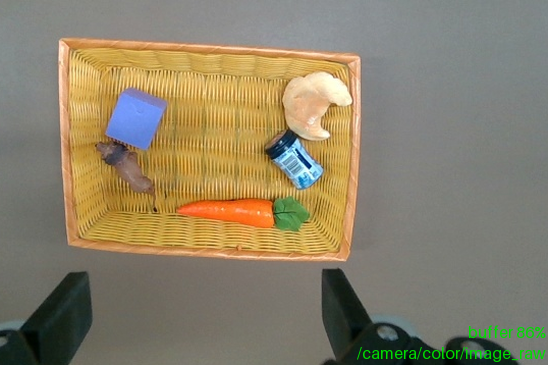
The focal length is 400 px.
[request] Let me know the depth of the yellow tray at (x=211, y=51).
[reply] It's about 50.9 cm away.
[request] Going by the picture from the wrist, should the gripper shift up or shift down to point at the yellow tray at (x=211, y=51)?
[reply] Up, in its own frame.
